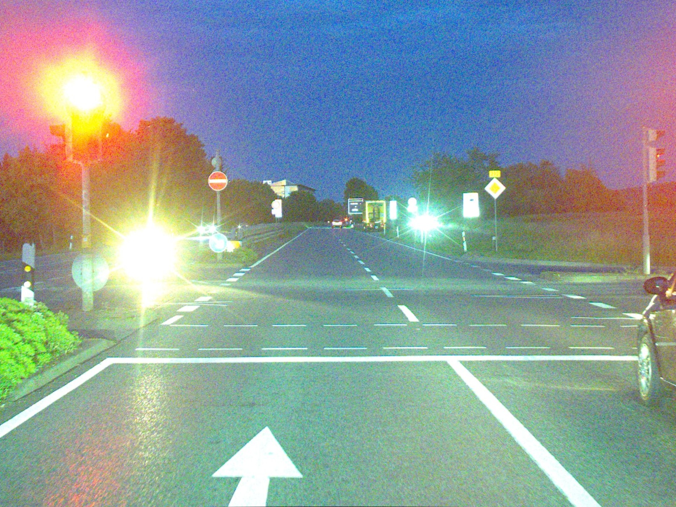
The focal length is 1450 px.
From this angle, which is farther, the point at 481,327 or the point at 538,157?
the point at 538,157

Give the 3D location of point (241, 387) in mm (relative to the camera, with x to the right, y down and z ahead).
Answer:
(-855, 1172, 12733)

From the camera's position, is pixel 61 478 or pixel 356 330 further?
pixel 356 330

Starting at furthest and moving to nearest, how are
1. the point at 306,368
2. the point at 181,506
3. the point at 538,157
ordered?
1. the point at 538,157
2. the point at 306,368
3. the point at 181,506

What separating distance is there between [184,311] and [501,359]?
9077 mm

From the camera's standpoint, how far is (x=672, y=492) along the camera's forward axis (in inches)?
316

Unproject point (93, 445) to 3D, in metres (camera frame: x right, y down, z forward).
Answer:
(-1.61, 1.26, 9.53)

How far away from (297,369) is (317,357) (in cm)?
121

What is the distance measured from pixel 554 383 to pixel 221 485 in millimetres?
5801

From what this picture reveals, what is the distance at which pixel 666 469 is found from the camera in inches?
346

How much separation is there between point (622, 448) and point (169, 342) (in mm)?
8790

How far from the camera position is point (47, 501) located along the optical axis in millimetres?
7660

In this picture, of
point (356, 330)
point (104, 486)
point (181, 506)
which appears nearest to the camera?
point (181, 506)

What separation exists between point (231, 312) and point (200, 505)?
15956 millimetres

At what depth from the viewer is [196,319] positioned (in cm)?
2137

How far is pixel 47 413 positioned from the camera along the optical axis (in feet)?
36.2

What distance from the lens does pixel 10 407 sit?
11.3 meters

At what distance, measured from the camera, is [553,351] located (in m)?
16.4

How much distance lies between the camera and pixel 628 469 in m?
8.70

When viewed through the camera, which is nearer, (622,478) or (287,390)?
(622,478)

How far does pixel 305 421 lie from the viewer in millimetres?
10616

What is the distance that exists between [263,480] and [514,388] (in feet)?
15.9

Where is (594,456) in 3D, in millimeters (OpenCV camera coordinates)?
(1632, 1283, 9225)
